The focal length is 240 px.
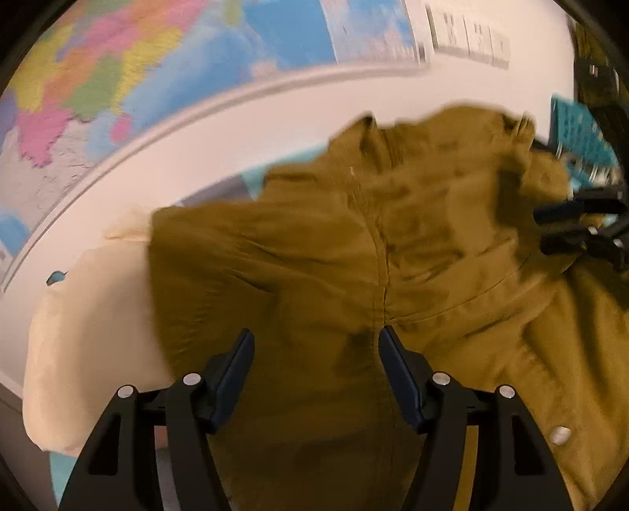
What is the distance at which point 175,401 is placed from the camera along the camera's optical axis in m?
0.059

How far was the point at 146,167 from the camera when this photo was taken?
22.5 centimetres

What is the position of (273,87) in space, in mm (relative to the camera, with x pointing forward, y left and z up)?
(217, 45, 205)

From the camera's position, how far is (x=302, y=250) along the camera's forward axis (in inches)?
7.05

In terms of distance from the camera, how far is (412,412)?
0.066 meters

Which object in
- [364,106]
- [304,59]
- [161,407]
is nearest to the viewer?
[161,407]

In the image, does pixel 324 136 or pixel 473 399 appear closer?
pixel 473 399

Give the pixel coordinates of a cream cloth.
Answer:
[91,346]

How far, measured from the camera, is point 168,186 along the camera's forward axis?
25.3cm

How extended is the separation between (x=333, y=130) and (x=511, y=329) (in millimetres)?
292

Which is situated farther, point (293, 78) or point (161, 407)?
point (293, 78)

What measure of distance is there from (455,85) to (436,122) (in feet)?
0.410

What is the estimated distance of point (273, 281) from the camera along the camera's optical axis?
6.50 inches

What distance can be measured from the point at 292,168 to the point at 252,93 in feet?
0.342

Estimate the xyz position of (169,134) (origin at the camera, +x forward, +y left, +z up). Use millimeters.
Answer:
(211, 166, 153)

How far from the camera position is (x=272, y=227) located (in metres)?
0.185

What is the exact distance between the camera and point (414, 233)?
0.608 feet

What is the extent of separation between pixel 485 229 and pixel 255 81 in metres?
0.279
